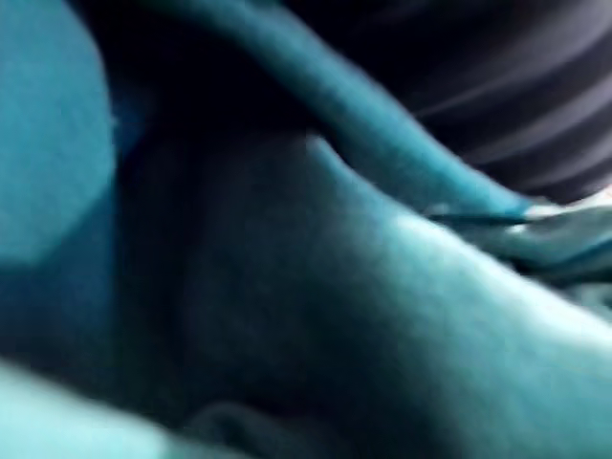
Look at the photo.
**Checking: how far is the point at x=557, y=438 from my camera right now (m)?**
0.033 metres.

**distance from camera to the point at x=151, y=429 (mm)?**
34 millimetres.

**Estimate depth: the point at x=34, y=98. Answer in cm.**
3.7 centimetres.

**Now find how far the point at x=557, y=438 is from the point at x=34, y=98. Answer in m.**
0.076 metres.

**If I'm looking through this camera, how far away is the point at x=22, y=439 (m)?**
0.047 metres.

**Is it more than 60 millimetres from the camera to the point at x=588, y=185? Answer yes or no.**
Yes.

